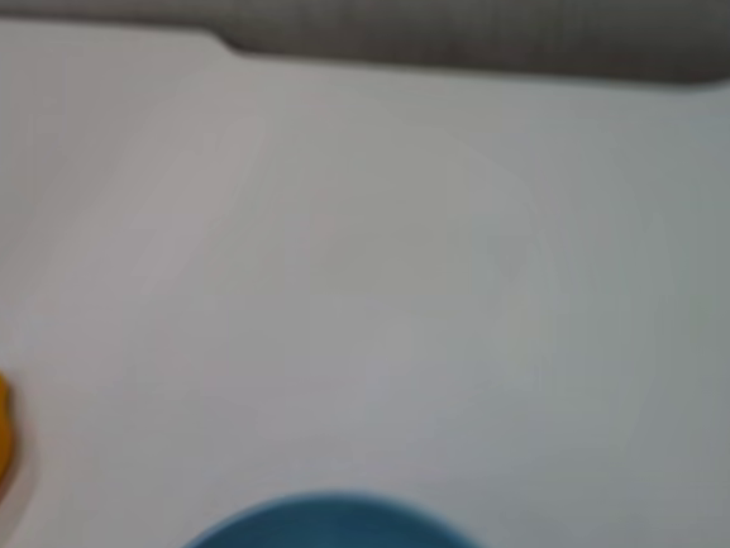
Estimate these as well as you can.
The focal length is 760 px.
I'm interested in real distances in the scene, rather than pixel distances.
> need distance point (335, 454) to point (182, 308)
~132 millimeters
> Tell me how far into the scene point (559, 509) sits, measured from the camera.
~299 millimeters
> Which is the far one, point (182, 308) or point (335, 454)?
point (182, 308)
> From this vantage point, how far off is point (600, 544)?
~287 millimeters
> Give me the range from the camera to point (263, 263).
~424 millimeters
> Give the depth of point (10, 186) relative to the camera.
~521 millimeters
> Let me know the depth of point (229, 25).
~589 millimeters
